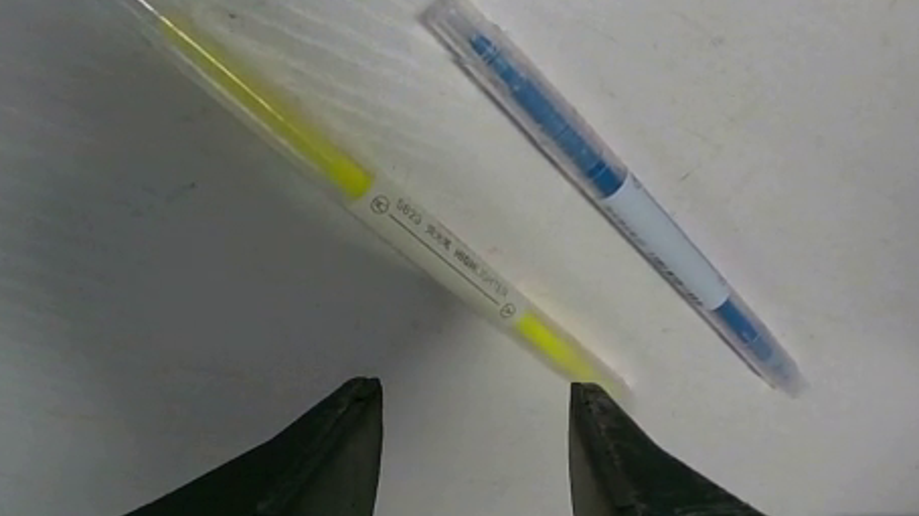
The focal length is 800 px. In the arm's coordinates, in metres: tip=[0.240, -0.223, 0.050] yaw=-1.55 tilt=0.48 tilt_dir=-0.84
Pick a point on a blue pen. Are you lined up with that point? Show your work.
Blue pen: pixel (478, 43)
Spot straight below the gripper: (418, 300)
Error right in the image ≈ 0.013 m
Error up in the image ≈ 0.057 m
Image right, in the arm's axes = (cos(yaw), sin(yaw)) = (cos(-1.55), sin(-1.55)) = (0.021, -1.000)
Image up, in the arm's axes = (-sin(yaw), cos(yaw)) = (1.000, 0.021)
Move = error right × image right + error up × image up = 0.013 × (0.021, -1.000) + 0.057 × (1.000, 0.021) = (0.057, -0.012) m
New position = tip + move = (0.240, -0.223) + (0.057, -0.012) = (0.297, -0.235) m
Distance to move = √(0.057² + (-0.012)²) = 0.058 m
Lined up (within 0.02 m)? 0.058 ≥ 0.02, so no
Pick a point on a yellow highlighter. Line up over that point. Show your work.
Yellow highlighter: pixel (375, 199)
Spot straight below the gripper: (418, 300)
Error right in the image ≈ -0.007 m
Error up in the image ≈ 0.026 m
Image right, in the arm's axes = (cos(yaw), sin(yaw)) = (cos(-1.55), sin(-1.55)) = (0.021, -1.000)
Image up, in the arm's axes = (-sin(yaw), cos(yaw)) = (1.000, 0.021)
Move = error right × image right + error up × image up = -0.007 × (0.021, -1.000) + 0.026 × (1.000, 0.021) = (0.026, 0.008) m
New position = tip + move = (0.240, -0.223) + (0.026, 0.008) = (0.266, -0.215) m
Distance to move = √(0.026² + 0.008²) = 0.027 m
Lined up to begin with (within 0.02 m)? 0.027 ≥ 0.02, so no
